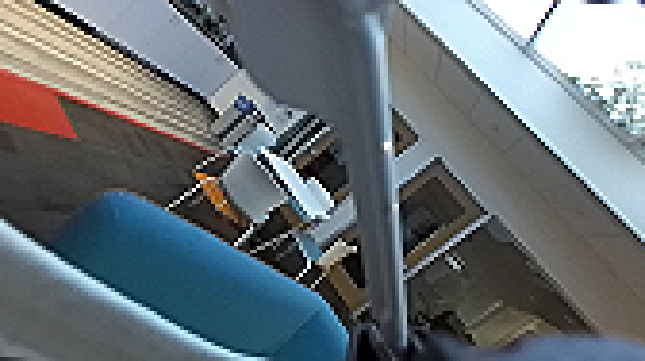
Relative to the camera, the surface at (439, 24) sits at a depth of 421.6 cm.
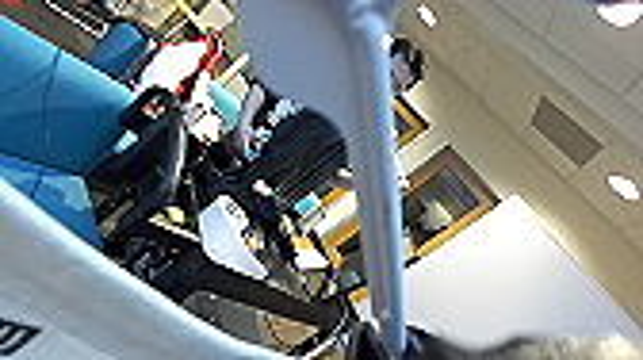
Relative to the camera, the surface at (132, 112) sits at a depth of 98.2 cm.
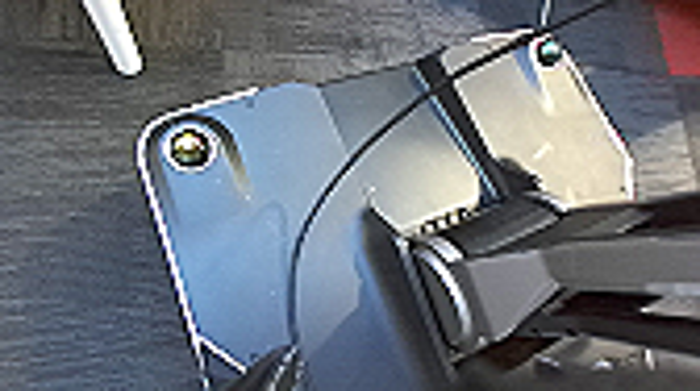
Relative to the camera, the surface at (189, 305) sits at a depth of 36.9 cm.
